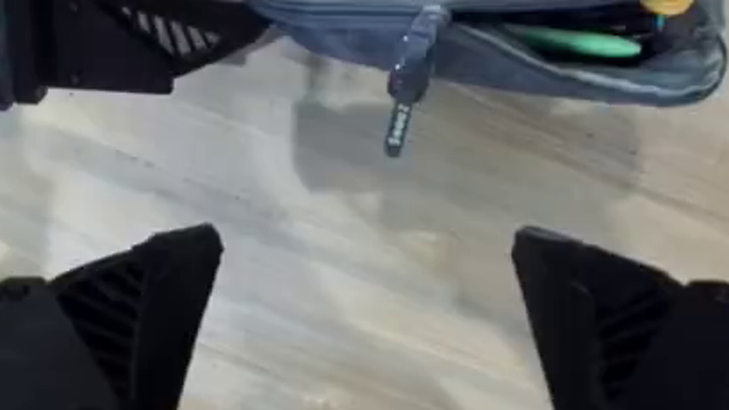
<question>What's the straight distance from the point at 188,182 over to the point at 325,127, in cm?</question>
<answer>Estimated: 9.5 centimetres.</answer>
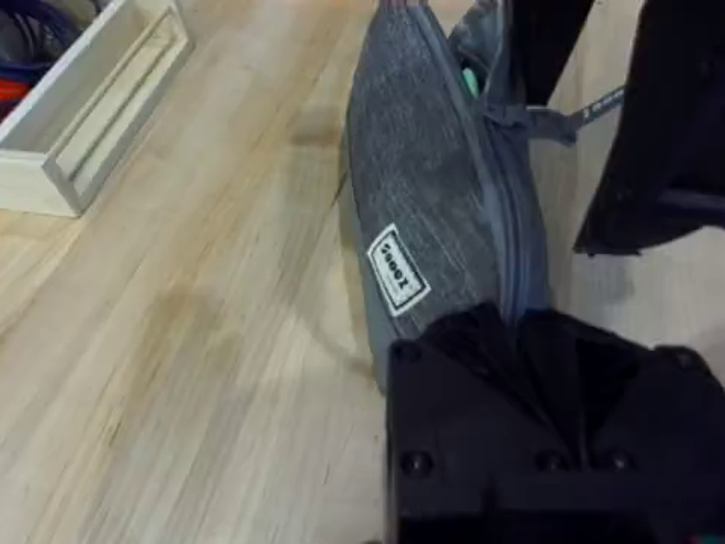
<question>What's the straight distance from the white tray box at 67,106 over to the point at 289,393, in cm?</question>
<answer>Estimated: 24.0 centimetres.</answer>
